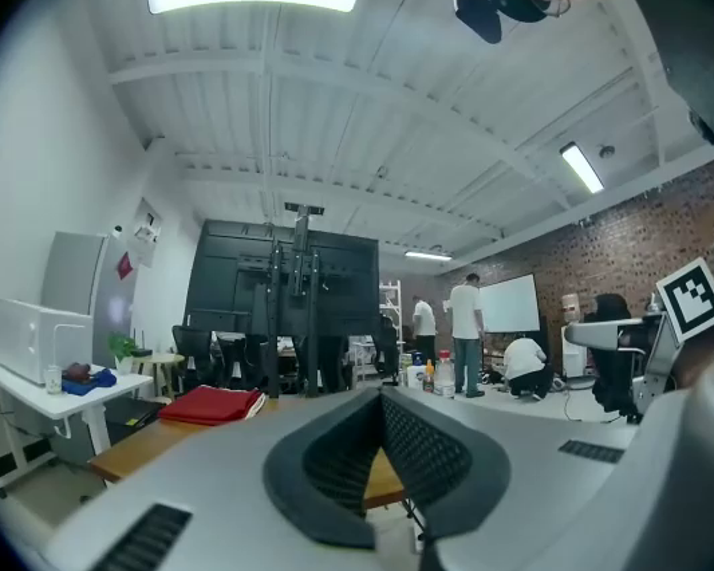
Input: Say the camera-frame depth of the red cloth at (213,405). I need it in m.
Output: ~0.590 m.
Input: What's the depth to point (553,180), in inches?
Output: ~79.1 in.
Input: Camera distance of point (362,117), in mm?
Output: ~1669 mm.
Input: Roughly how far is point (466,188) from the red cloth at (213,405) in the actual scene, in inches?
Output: ~139.1 in.
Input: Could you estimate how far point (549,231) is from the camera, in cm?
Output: ~272.9 cm.
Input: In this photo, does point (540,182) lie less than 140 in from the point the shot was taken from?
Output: Yes.
